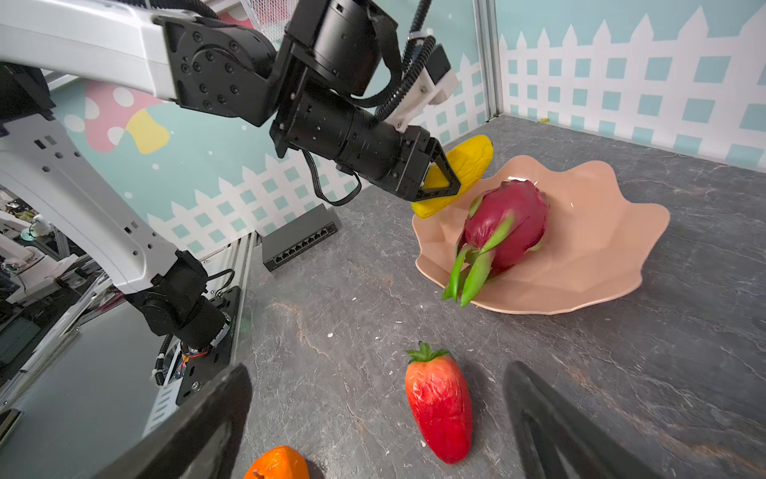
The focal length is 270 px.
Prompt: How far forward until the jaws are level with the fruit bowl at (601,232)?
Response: 8.0 inches

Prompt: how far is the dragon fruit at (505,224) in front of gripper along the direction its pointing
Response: 7.7 inches

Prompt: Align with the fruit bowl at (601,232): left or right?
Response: Right

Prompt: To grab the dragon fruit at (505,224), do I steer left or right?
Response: Right

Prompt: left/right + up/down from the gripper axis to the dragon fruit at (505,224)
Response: 5.6 inches right / 1.5 inches down

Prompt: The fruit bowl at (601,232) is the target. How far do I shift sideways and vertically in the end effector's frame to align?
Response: 10.1 inches right / 2.1 inches down

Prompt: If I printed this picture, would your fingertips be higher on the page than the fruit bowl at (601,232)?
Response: No

